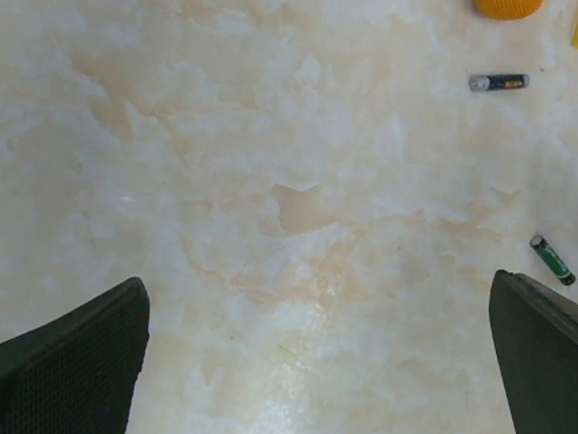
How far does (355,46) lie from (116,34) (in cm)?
13.5

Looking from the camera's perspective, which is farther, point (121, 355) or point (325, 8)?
point (325, 8)

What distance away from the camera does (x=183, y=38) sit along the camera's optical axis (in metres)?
0.314

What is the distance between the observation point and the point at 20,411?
0.087 m

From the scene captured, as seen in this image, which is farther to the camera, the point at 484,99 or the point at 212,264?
the point at 484,99

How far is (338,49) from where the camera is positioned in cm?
34.2

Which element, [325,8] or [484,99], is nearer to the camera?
[325,8]

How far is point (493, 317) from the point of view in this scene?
147mm

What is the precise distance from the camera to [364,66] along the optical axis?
34.8 centimetres

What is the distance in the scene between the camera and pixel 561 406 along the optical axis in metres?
0.103

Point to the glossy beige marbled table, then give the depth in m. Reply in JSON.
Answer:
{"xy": [16, 92], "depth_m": 0.290}

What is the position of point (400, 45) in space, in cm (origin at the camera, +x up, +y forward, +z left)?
(10.6, 35.5, -6.9)

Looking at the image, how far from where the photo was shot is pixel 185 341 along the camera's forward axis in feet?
1.046

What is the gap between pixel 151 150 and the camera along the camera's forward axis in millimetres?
310

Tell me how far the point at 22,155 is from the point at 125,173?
4.9 centimetres

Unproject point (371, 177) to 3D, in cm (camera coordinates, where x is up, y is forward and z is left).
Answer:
(2.4, 35.1, -5.0)

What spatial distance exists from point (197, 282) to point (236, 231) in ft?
0.114

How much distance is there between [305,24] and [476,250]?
18.0cm
